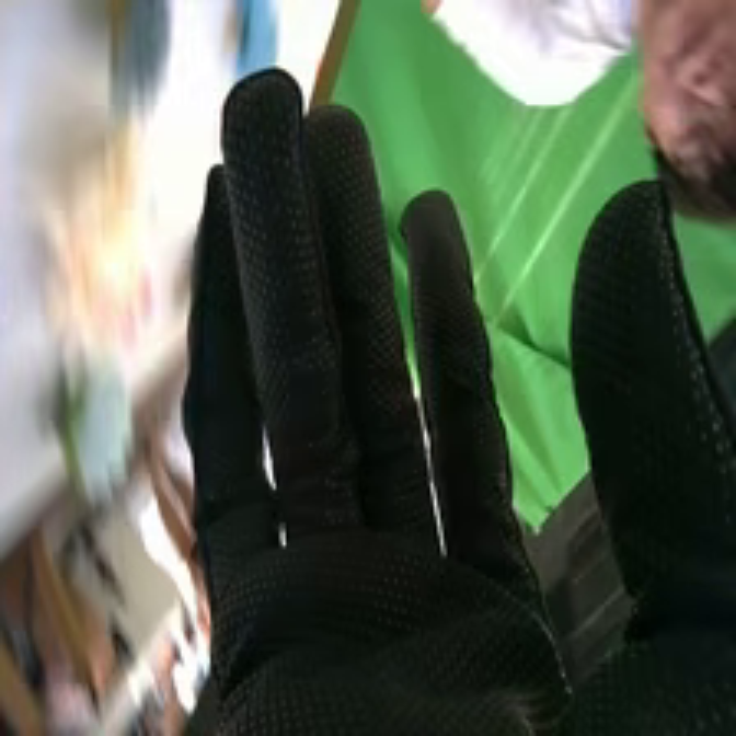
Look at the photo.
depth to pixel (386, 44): 109.7 centimetres
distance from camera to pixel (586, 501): 310.0 centimetres
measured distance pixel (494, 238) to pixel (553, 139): 25.6 centimetres
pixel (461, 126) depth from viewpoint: 118.5 centimetres
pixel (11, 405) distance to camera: 17.9 centimetres
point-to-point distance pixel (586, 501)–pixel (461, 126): 266.9 centimetres
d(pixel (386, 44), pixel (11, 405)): 109.1 centimetres
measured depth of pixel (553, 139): 117.4 centimetres
